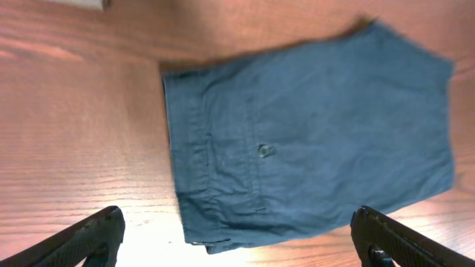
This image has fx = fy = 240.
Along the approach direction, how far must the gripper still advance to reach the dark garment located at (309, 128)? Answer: about 0.227 m
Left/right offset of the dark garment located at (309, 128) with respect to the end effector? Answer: right: 0.095 m
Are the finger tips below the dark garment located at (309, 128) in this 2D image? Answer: yes
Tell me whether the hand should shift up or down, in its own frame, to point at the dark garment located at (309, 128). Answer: down
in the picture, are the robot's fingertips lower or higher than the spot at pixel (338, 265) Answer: higher
